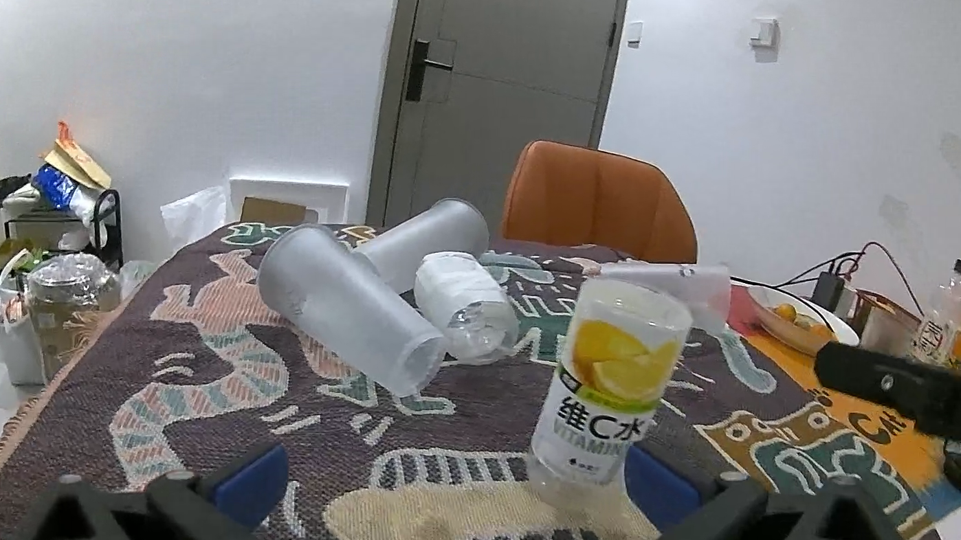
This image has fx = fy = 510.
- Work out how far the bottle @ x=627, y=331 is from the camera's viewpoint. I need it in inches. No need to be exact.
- 9 inches
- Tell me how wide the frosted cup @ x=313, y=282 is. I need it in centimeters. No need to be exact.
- 7 centimeters
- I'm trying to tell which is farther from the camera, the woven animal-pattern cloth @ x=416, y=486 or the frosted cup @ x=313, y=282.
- the frosted cup
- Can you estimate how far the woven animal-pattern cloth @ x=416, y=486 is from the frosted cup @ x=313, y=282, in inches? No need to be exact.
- 7 inches
